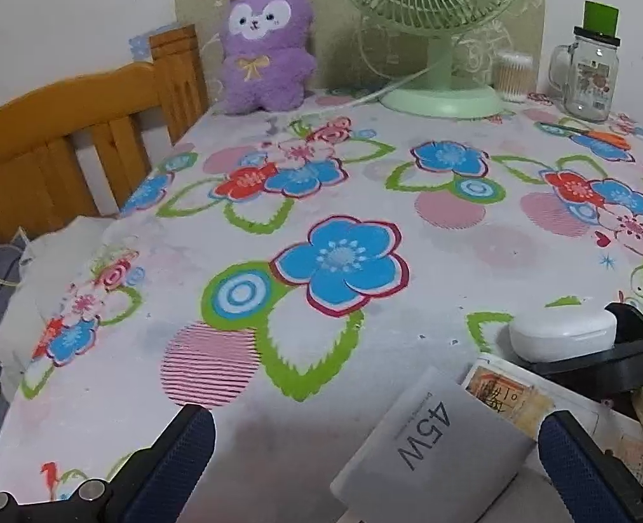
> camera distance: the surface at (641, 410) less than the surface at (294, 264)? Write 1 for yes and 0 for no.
1
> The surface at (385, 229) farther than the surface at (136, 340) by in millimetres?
approximately 54 mm
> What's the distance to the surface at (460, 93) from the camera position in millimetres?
approximately 463 mm
